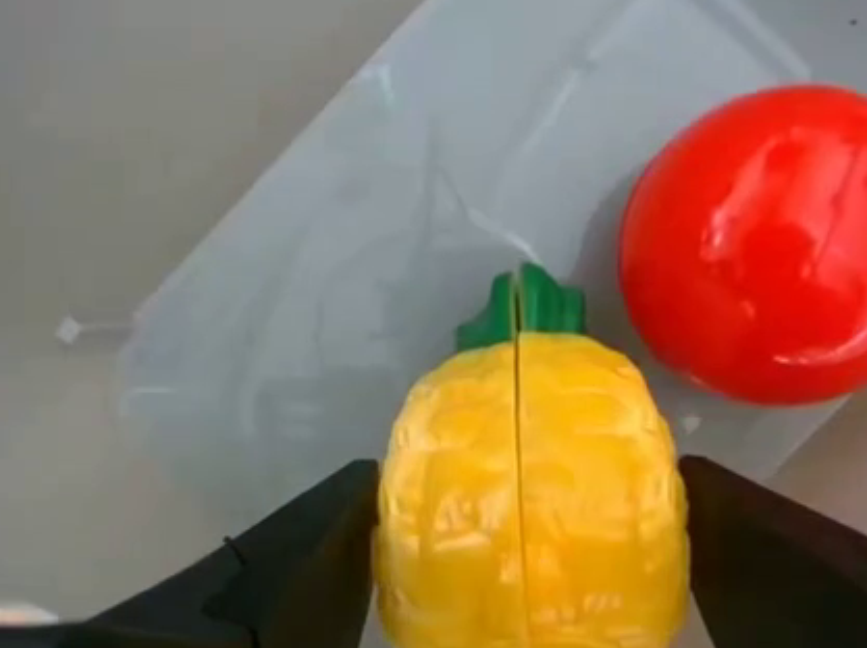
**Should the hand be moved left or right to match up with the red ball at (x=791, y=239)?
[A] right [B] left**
[A]

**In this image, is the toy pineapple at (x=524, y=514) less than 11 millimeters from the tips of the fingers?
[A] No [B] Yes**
[A]

